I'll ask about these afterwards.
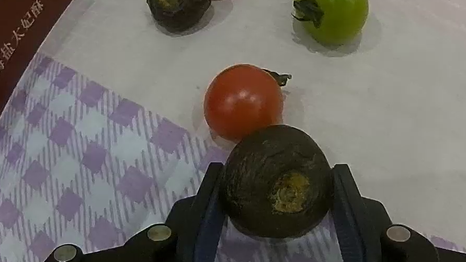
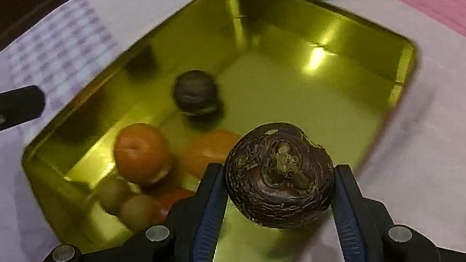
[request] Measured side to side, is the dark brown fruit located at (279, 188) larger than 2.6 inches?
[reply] No
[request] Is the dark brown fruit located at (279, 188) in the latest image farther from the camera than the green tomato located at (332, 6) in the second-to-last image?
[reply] No
